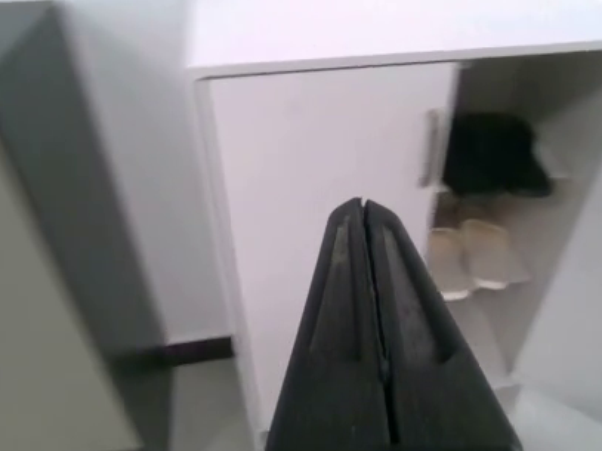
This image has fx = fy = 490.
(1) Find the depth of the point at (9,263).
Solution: 18.1 inches
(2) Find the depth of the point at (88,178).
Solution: 22.8 inches
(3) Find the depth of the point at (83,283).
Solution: 20.6 inches
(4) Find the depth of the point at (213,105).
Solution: 15.4 inches
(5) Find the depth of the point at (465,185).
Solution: 21.4 inches
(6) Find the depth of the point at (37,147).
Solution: 17.6 inches
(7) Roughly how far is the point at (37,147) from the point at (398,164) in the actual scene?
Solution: 13.0 inches
